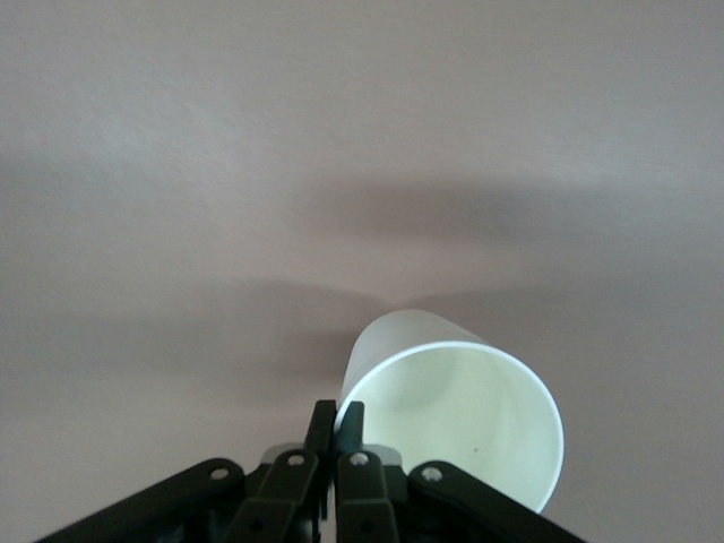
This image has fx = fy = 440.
For this image, determine the depth of pixel (35, 158). Measure in millimetres.
Answer: 221 millimetres.
What depth would a depth sensor at the camera report for pixel (361, 230), in millimetres?
Answer: 240 millimetres.
Give me the depth of pixel (118, 217). Measure in millimetres.
Answer: 230 millimetres.
If I'm looking through this camera, how far away is pixel (556, 351), in millimetres?
Answer: 263 millimetres.
